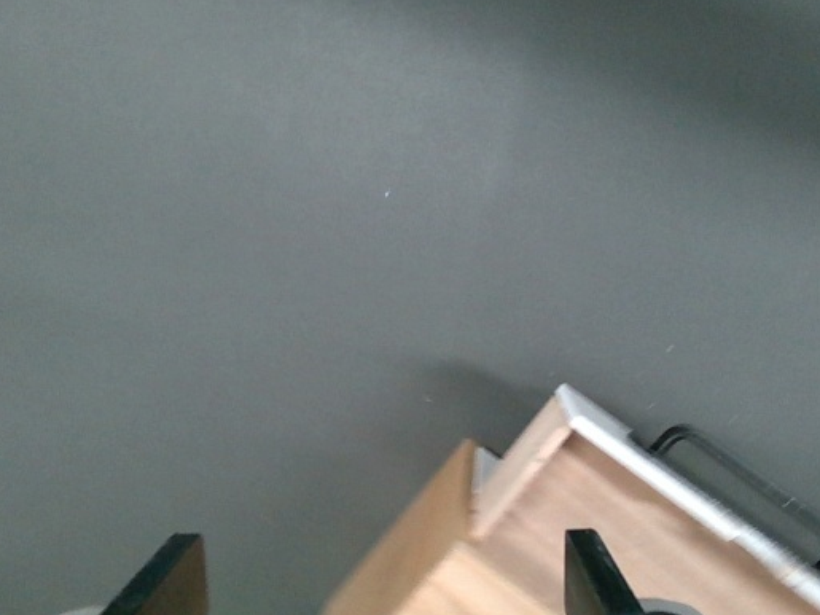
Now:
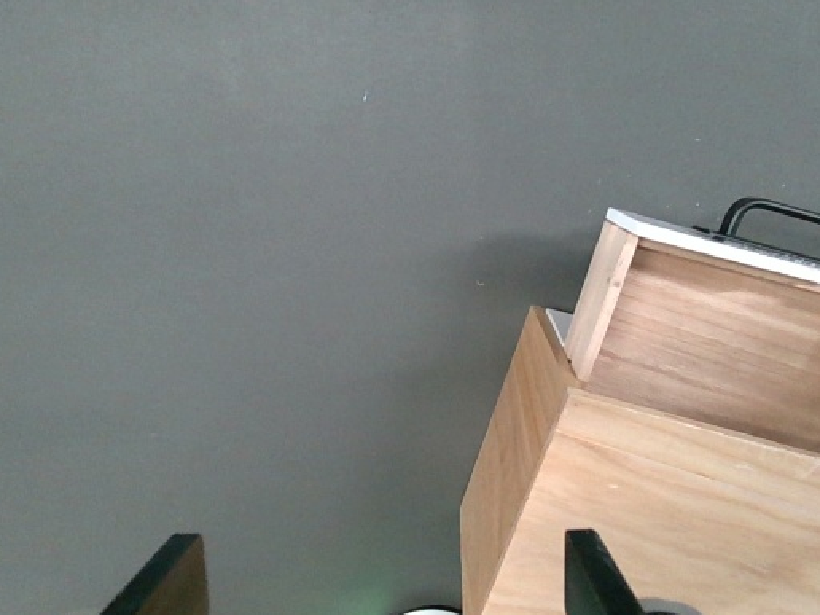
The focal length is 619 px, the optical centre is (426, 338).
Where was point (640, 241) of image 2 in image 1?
[573, 432]
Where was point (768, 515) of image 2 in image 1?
out of view
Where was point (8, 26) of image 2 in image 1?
[96, 7]
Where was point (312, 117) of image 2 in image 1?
[333, 191]
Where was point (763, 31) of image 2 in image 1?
[757, 278]
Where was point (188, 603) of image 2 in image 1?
on the gripper
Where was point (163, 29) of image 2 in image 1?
[231, 64]
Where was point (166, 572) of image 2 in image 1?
on the gripper
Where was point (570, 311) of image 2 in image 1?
[498, 460]
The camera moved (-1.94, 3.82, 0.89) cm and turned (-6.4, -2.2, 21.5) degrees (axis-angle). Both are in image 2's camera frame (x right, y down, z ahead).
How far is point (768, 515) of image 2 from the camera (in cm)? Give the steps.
In image 1: out of view, so can't triangulate
Depth by eye ≈ 45.1 cm
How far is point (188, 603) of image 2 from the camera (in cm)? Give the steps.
In image 1: it moves with the camera, so can't triangulate
Depth by eye ≈ 14.1 cm
